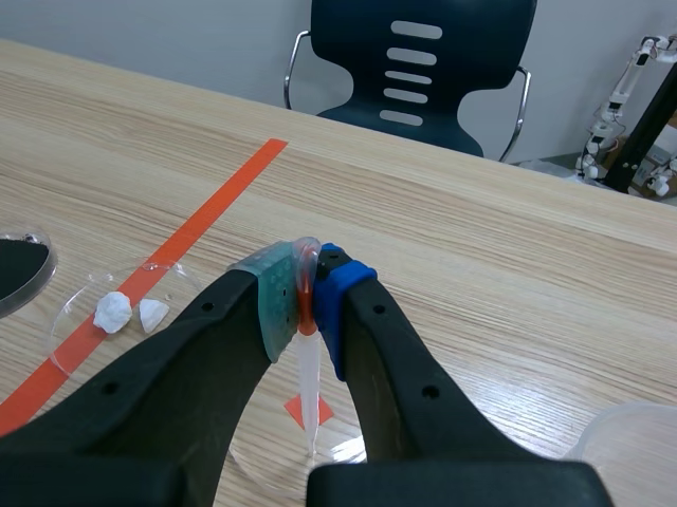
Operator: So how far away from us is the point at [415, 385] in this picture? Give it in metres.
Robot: 0.066 metres
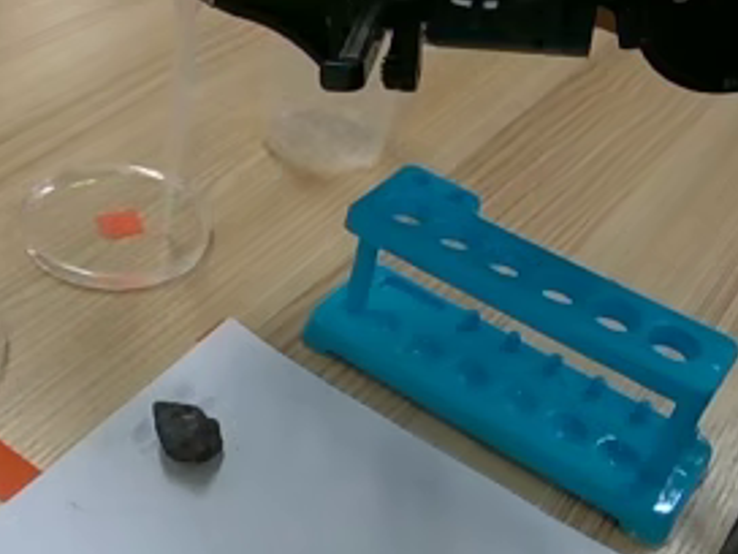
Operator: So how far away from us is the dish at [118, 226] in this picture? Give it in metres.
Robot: 0.505 metres
